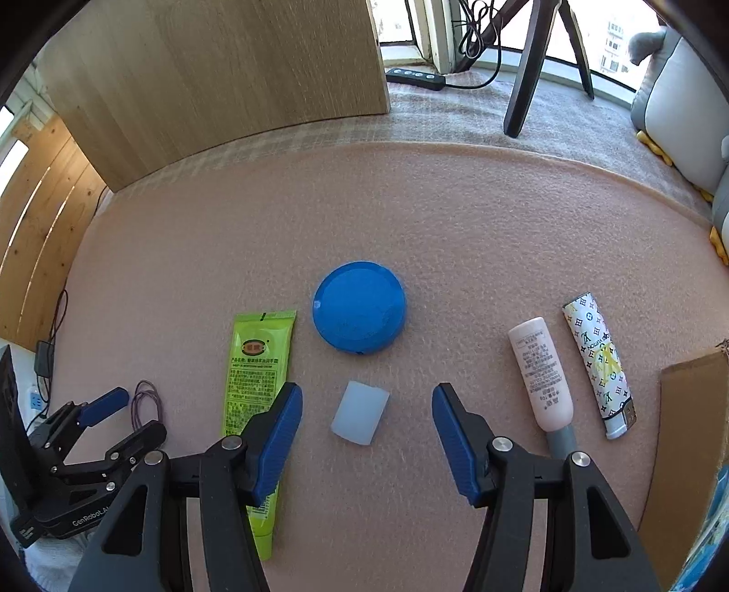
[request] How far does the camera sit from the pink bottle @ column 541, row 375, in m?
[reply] approximately 0.110 m
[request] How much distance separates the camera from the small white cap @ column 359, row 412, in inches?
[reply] approximately 5.1 in
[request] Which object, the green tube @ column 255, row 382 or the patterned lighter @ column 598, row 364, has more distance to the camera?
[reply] the green tube
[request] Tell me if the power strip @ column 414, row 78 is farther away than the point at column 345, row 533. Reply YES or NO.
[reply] YES
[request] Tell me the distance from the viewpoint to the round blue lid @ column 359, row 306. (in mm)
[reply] approximately 145 mm
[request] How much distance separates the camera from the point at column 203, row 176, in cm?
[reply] approximately 25.1 cm
